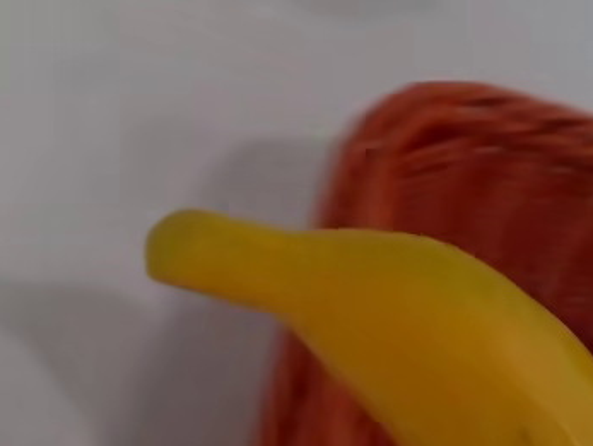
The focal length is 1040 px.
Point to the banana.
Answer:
(475, 400)

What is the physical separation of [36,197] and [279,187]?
0.267 ft

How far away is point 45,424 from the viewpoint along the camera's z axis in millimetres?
326

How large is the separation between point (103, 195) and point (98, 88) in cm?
4.0

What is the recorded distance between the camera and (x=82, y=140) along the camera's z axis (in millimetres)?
358

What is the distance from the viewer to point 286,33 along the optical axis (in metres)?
0.385

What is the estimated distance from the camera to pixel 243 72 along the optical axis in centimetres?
37.6

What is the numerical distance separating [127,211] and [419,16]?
13.7cm

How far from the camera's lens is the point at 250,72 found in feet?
1.236

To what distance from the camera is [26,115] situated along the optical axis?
14.08 inches

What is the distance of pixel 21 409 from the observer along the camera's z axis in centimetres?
32.6

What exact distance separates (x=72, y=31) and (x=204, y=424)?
0.146m

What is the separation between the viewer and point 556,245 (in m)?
0.320

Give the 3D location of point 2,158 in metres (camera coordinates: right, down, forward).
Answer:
(-0.098, -0.022, 0.351)

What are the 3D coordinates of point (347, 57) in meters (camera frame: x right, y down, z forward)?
(0.019, -0.062, 0.386)
